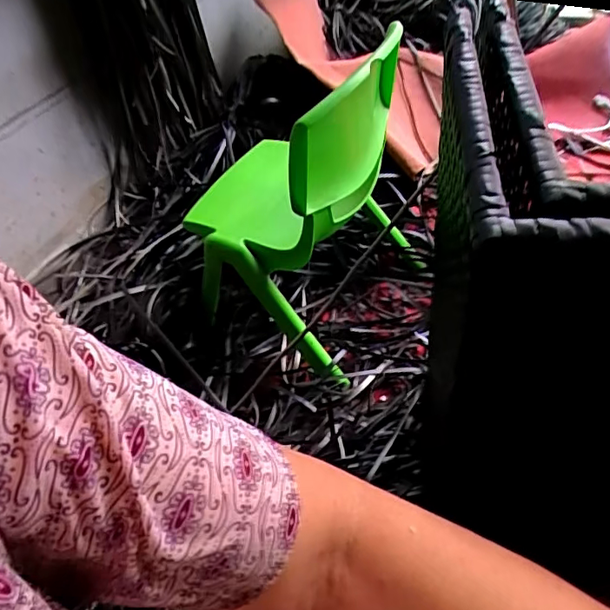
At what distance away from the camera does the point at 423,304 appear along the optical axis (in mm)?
1098

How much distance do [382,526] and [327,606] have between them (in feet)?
0.15

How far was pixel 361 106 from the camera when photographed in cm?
68.0

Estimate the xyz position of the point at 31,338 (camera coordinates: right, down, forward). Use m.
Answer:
(-0.092, 0.011, 0.181)

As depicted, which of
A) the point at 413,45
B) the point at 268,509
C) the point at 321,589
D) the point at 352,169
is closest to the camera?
the point at 268,509

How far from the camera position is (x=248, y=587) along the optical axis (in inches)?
9.13

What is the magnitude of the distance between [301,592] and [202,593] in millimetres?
46

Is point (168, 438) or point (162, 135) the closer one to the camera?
point (168, 438)

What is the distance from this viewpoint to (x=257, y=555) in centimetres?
22.5

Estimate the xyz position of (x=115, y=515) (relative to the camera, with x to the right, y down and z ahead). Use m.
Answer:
(-0.067, 0.075, 0.190)

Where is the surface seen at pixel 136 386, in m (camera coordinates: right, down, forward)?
(-0.066, 0.032, 0.208)

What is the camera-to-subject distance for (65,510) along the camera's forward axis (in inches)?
7.10

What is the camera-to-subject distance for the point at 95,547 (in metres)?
0.20

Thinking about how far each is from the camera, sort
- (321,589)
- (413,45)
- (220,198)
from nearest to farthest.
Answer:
(321,589)
(220,198)
(413,45)

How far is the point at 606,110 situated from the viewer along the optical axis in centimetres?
147.0

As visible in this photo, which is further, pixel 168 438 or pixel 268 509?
pixel 268 509

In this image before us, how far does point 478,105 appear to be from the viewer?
0.37m

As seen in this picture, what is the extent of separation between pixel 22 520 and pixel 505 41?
45.7 centimetres

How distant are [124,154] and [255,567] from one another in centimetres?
138.4

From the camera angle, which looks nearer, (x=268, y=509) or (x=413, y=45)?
(x=268, y=509)

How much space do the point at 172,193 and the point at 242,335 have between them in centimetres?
55.1

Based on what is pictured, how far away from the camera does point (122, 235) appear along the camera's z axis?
1.33 m

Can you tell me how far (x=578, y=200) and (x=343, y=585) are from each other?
0.24 m
